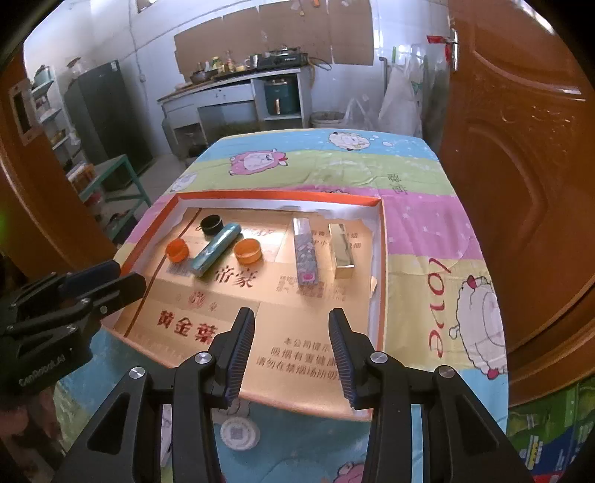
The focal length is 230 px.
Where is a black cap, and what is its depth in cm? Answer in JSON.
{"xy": [211, 224], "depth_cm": 28.8}
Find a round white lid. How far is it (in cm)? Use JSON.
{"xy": [240, 433], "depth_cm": 13.3}
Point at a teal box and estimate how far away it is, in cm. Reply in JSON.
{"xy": [215, 249], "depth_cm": 24.9}
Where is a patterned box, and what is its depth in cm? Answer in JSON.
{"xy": [305, 252], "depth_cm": 22.3}
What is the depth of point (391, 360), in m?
0.074
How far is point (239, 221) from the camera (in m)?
0.298
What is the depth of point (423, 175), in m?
0.337
